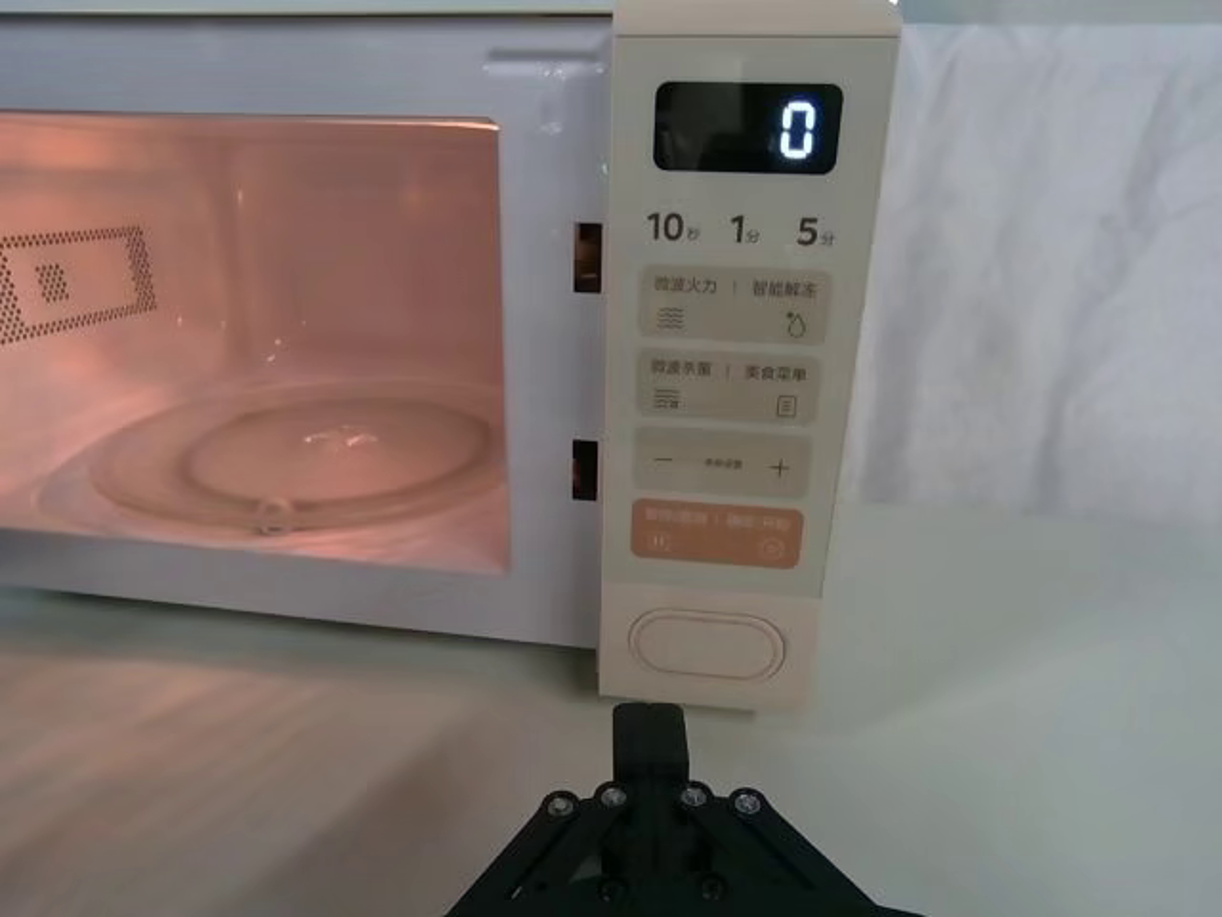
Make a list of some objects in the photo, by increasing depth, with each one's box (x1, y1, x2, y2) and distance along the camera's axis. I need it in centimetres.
1. glass turntable plate: [88, 382, 500, 535]; 41.8 cm
2. white microwave oven: [0, 0, 899, 709]; 51.1 cm

